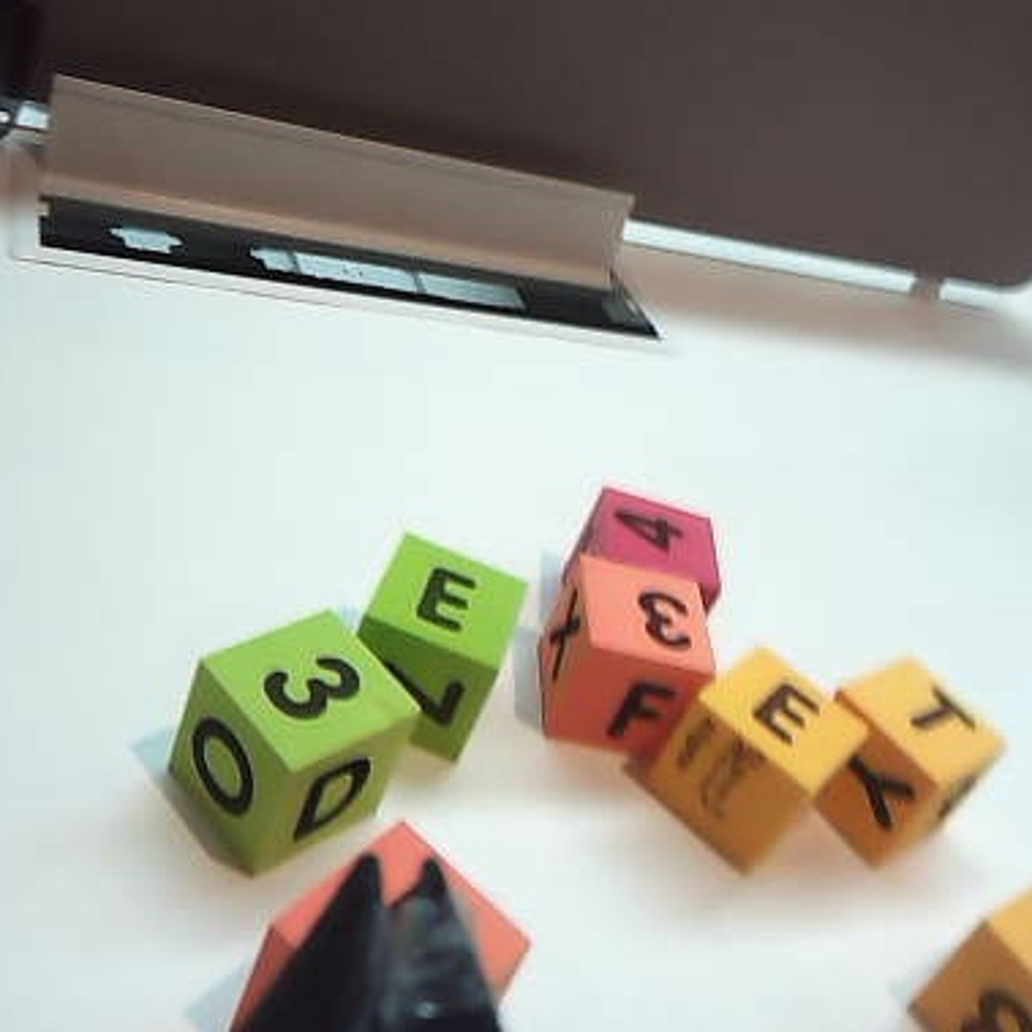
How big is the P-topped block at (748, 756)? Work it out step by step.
Real size ≈ 6.9 cm
Opposite edges: (689, 827), (809, 683)
Size in pixels = √((809 - 689)² + (827 - 683)²) = 187 px
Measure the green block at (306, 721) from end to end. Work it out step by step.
Real size ≈ 6.8 cm
Opposite edges: (199, 801), (380, 666)
Size in pixels = √((380 - 199)² + (801 - 666)²) = 226 px
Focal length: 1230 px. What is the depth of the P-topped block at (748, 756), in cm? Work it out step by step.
Depth = focal length · real size / size in pixels = 1230 · 6.9 / 187 = 45.4 cm
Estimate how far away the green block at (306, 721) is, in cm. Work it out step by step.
Depth = focal length · real size / size in pixels = 1230 · 6.8 / 226 = 37.0 cm
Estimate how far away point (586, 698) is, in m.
0.455
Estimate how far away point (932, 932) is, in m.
0.451
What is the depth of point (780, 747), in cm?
42.8
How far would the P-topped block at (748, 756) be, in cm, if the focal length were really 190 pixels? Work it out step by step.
Depth = focal length · real size / size in pixels = 190 · 6.9 / 187 = 7.0 cm
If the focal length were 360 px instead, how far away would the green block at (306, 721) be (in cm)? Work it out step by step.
Depth = focal length · real size / size in pixels = 360 · 6.8 / 226 = 10.8 cm
